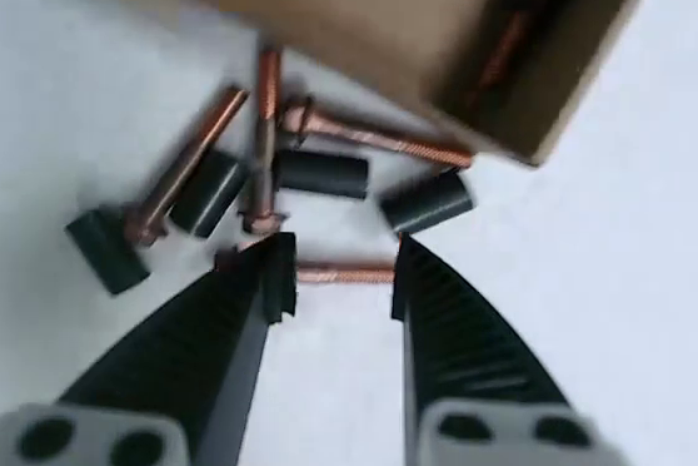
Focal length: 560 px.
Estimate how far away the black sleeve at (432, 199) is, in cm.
21.0
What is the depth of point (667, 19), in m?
0.227
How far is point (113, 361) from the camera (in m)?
0.091
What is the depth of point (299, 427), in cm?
24.3
